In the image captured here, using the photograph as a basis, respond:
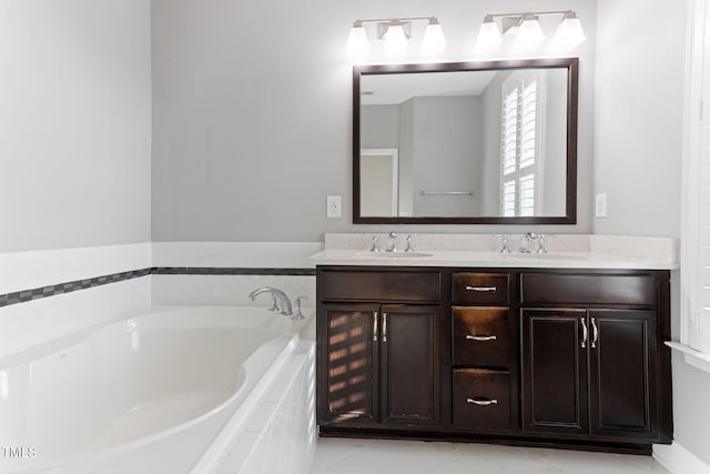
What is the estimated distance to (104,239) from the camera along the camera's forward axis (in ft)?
7.04

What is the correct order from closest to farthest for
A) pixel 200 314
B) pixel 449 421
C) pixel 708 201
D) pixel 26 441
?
pixel 26 441
pixel 708 201
pixel 449 421
pixel 200 314

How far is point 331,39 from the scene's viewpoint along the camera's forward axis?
2469mm

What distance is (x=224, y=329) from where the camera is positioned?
2.21 m

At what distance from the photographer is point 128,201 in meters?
2.34

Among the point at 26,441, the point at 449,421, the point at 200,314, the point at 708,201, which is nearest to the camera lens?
the point at 26,441

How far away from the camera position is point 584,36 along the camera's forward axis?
90.8 inches

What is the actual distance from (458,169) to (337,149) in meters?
0.71

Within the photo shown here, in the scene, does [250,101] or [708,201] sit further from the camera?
[250,101]

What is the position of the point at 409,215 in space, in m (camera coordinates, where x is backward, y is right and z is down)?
(-2.44, 0.32, -0.12)

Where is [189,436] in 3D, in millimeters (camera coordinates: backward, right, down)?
(-1021, -402, 484)

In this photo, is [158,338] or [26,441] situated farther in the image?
[158,338]

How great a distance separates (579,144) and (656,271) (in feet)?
2.78

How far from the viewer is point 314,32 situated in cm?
247

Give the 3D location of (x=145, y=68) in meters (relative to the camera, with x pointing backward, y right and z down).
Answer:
(-2.51, -1.24, -1.00)

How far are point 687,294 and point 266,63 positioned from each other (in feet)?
7.90

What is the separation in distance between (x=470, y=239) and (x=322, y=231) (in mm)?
860

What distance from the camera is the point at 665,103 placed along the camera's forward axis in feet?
6.05

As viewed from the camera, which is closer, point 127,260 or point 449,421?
point 449,421

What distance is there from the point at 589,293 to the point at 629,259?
0.27 metres

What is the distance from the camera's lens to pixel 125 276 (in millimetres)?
2324

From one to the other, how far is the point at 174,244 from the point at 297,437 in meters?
1.49

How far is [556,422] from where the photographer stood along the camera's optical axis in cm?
188
